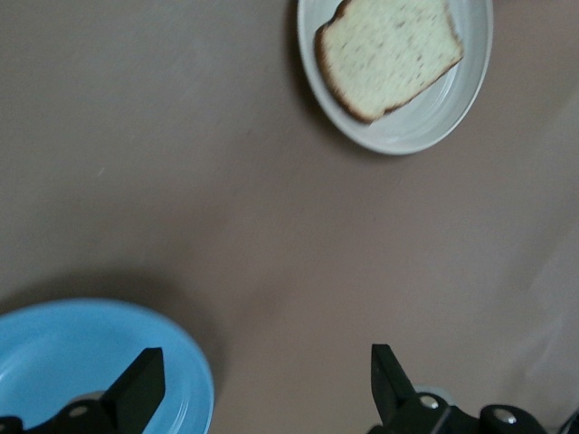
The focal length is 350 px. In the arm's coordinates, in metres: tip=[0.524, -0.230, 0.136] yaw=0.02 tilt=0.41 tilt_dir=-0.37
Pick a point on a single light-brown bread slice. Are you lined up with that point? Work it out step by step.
Single light-brown bread slice: at (388, 51)
Where the gripper would land: (215, 257)
Error right in the picture ≈ 0.157 m
Error up in the picture ≈ 0.169 m
Picture right, in the arm's axes = (cos(yaw), sin(yaw)) = (cos(0.02), sin(0.02)) = (1.000, 0.020)
Picture up, in the arm's axes = (-sin(yaw), cos(yaw)) = (-0.020, 1.000)
Move = error right · picture right + error up · picture up = 0.157 · (1.000, 0.020) + 0.169 · (-0.020, 1.000) = (0.154, 0.172) m
Target = tip + move = (0.524, -0.230) + (0.154, 0.172) = (0.678, -0.058) m
Length of the move = √(0.154² + 0.172²) = 0.231 m
Lined up (within 0.02 m)? 0.231 ≥ 0.02, so no
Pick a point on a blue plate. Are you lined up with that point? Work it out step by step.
Blue plate: at (64, 353)
Where the gripper would land: (215, 257)
Error right in the picture ≈ -0.116 m
Error up in the picture ≈ -0.056 m
Picture right, in the arm's axes = (cos(yaw), sin(yaw)) = (cos(0.02), sin(0.02)) = (1.000, 0.020)
Picture up, in the arm's axes = (-sin(yaw), cos(yaw)) = (-0.020, 1.000)
Move = error right · picture right + error up · picture up = -0.116 · (1.000, 0.020) + (-0.056) · (-0.020, 1.000) = (-0.115, -0.058) m
Target = tip + move = (0.524, -0.230) + (-0.115, -0.058) = (0.409, -0.288) m
Length of the move = √((-0.115)² + (-0.058)²) = 0.129 m
Lined up (within 0.02 m)? 0.129 ≥ 0.02, so no
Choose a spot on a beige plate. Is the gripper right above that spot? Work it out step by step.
Beige plate: at (425, 118)
Where the gripper would land: (215, 257)
Error right in the picture ≈ 0.206 m
Error up in the picture ≈ 0.112 m
Picture right, in the arm's axes = (cos(yaw), sin(yaw)) = (cos(0.02), sin(0.02)) = (1.000, 0.020)
Picture up, in the arm's axes = (-sin(yaw), cos(yaw)) = (-0.020, 1.000)
Move = error right · picture right + error up · picture up = 0.206 · (1.000, 0.020) + 0.112 · (-0.020, 1.000) = (0.204, 0.116) m
Target = tip + move = (0.524, -0.230) + (0.204, 0.116) = (0.728, -0.114) m
Length of the move = √(0.204² + 0.116²) = 0.235 m
Lined up (within 0.02 m)? 0.235 ≥ 0.02, so no
